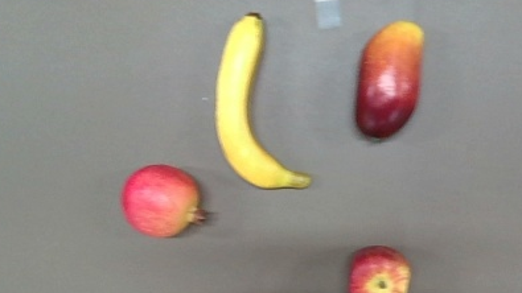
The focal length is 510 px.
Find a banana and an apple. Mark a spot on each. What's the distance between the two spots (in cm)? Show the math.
Banana: at (249, 159), depth ≈ 54.2 cm
Apple: at (378, 284), depth ≈ 52.5 cm
Offset across the image ≈ 18.7 cm
Depth offset = 54.2 - 52.5 = 1.7 cm
Total distance = √(offset across the image² + depth offset²) = √(18.7² + 1.7²) = 18.8 cm
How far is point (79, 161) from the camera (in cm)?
57.6
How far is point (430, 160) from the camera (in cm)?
56.8
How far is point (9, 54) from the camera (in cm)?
56.0
